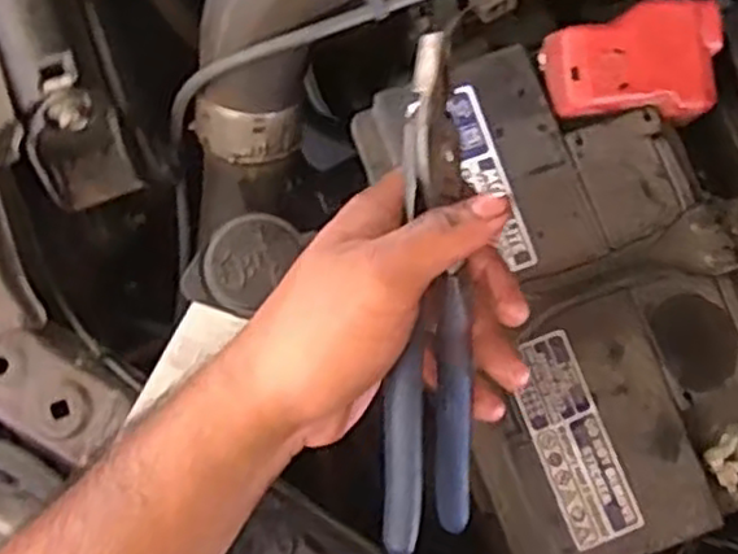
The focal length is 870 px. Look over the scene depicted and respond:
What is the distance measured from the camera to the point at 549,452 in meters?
0.44

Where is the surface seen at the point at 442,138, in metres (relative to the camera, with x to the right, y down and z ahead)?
(0.030, -0.057, 0.353)

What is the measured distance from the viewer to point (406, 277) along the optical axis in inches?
12.25

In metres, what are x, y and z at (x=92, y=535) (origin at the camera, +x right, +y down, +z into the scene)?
(-0.099, 0.092, 0.317)

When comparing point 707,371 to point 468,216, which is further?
point 707,371

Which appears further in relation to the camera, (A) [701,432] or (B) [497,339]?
(A) [701,432]

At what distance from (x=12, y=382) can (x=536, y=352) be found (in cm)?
26.4

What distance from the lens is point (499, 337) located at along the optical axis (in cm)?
36.4

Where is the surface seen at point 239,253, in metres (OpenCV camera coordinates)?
(-0.062, -0.011, 0.416)

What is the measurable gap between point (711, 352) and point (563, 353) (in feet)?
0.25

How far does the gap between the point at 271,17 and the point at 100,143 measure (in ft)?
0.45

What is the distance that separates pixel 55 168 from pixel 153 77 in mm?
123

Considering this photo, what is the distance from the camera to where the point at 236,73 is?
0.48m

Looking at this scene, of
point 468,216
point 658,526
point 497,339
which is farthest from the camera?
point 658,526

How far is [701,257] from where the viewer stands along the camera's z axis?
1.452 ft

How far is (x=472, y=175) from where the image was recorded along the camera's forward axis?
0.46 meters

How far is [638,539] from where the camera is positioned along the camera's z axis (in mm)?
428

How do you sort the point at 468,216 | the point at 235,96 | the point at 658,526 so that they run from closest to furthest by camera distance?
the point at 468,216, the point at 658,526, the point at 235,96

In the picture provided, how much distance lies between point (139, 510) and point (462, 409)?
0.14 metres

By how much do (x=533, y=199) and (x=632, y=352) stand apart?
0.10m

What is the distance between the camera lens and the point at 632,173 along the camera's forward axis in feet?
1.51

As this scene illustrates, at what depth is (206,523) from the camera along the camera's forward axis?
1.087 feet

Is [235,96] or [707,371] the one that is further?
[235,96]
